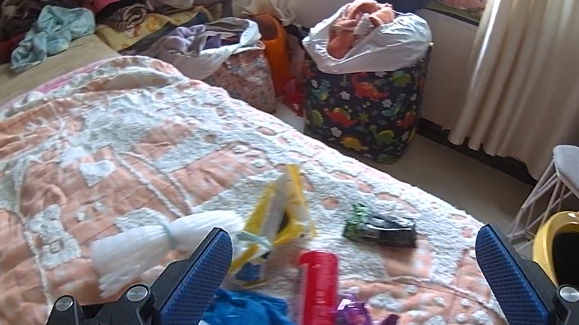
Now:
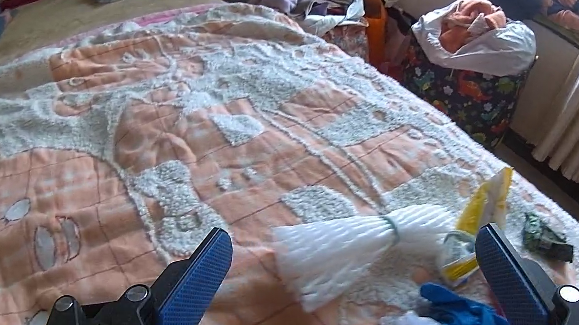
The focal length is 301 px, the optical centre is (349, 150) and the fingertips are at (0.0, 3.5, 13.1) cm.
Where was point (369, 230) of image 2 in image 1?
[144, 235]
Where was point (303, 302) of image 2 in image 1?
[101, 290]
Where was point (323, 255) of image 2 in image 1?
[111, 256]
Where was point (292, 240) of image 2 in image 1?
[96, 248]
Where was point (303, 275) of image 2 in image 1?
[101, 273]
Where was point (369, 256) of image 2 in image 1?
[147, 256]
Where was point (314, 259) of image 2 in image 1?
[105, 261]
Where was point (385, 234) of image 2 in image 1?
[158, 238]
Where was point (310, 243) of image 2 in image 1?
[104, 248]
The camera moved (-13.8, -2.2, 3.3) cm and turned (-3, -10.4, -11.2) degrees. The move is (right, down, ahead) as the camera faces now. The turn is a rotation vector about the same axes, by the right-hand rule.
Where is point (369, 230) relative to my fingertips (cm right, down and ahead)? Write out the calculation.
In image 1: (144, 235)
Lens distortion: too large to triangulate
Depth ≈ 17.3 cm
Right of the camera = (x − centre x) × depth / focal length = (369 − 349) × 17.3 / 301 = 1.1 cm
Down from the camera = (y − centre y) × depth / focal length = (230 − 150) × 17.3 / 301 = 4.6 cm
Offset = (right, down, depth) − fingertips = (1.1, 4.6, 17.3) − (0.0, 3.5, 13.1) = (1.1, 1.1, 4.2) cm
If I closed now, would that point be between the fingertips? no
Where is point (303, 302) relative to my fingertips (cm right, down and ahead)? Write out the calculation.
In image 1: (101, 290)
Lens distortion: too large to triangulate
Depth ≈ 14.0 cm
Right of the camera ≈ -2.4 cm
Down from the camera ≈ 7.9 cm
Offset = (right, down, depth) − fingertips = (-2.4, 7.9, 14.0) − (0.0, 3.5, 13.1) = (-2.4, 4.4, 0.9) cm
If I closed now, would that point be between the fingertips? no
